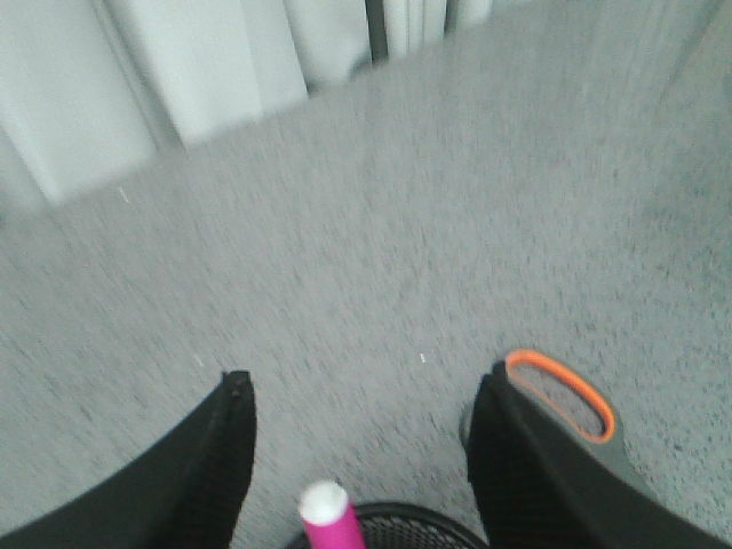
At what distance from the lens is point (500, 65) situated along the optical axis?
571mm

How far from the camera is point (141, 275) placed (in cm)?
38.3

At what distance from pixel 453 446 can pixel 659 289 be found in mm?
177

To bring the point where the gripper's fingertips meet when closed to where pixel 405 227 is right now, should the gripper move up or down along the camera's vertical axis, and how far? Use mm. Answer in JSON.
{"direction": "up", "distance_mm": 51}

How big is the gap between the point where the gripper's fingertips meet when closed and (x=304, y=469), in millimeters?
192

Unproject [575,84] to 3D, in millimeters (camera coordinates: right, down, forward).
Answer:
(200, -161, 544)

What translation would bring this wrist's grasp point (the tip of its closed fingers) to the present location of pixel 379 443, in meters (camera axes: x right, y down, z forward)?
(0.007, 0.068, 0.181)

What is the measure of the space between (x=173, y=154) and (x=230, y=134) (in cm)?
5.2

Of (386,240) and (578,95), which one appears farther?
(578,95)

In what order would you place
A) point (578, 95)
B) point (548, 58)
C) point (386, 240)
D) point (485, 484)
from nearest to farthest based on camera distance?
point (485, 484), point (386, 240), point (578, 95), point (548, 58)

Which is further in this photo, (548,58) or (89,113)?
(548,58)

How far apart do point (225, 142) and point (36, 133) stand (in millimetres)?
140

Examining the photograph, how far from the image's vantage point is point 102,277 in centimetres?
38.2

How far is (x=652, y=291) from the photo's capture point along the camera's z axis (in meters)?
0.366

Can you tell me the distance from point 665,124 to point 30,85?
49.9cm

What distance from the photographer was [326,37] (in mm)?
556

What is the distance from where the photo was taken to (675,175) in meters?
0.448

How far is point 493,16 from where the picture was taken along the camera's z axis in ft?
2.113

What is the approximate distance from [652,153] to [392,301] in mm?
267

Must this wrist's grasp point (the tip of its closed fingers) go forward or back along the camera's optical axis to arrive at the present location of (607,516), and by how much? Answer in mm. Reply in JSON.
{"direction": "back", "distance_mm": 49}

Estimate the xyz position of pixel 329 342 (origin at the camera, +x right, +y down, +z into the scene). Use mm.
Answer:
(-22, 55, 342)

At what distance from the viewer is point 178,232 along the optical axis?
1.347 feet

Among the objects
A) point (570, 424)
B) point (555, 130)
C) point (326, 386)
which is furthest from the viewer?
point (555, 130)

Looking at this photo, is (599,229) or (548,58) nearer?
(599,229)

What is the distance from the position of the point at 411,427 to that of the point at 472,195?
200mm

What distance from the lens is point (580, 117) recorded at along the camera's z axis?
0.506m

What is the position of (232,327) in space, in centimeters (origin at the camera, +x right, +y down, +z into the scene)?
(-8.4, 4.7, 35.1)
